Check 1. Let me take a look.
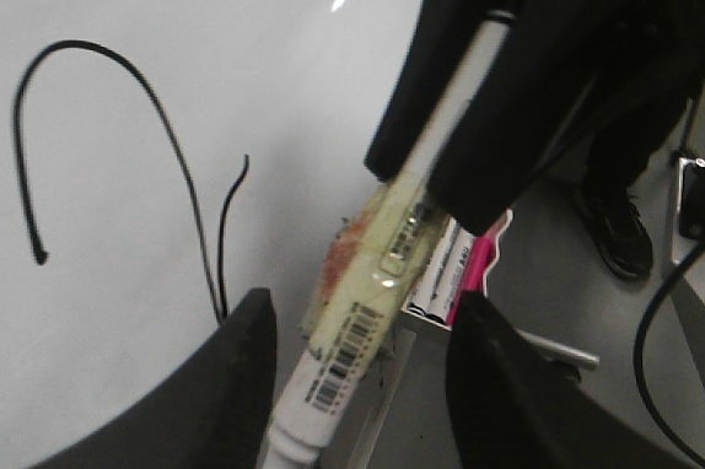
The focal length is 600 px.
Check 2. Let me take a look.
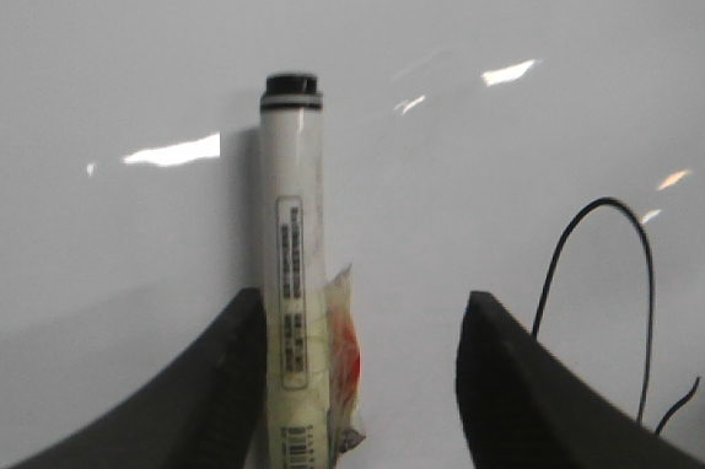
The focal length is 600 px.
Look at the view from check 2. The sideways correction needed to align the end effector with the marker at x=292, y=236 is 1.5 centimetres left.
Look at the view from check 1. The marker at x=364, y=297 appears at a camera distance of 15.2 centimetres.
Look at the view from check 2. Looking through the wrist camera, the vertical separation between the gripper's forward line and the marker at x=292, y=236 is 0.9 centimetres up.
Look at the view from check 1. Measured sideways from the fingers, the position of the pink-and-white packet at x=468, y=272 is 9.1 centimetres right.
